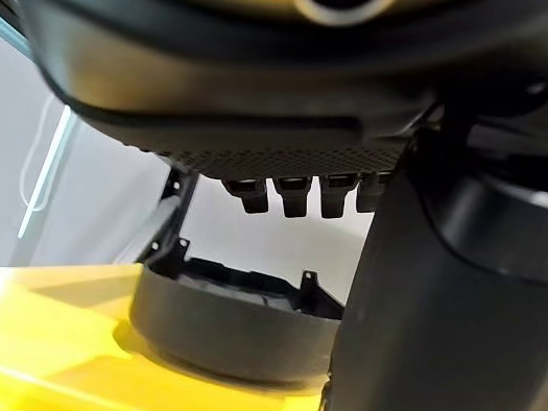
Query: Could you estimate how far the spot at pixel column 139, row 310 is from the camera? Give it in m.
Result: 0.18
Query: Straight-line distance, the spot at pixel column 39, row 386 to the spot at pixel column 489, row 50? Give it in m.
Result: 0.19
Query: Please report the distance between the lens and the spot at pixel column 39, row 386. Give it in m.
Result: 0.14
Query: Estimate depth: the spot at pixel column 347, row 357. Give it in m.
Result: 0.08
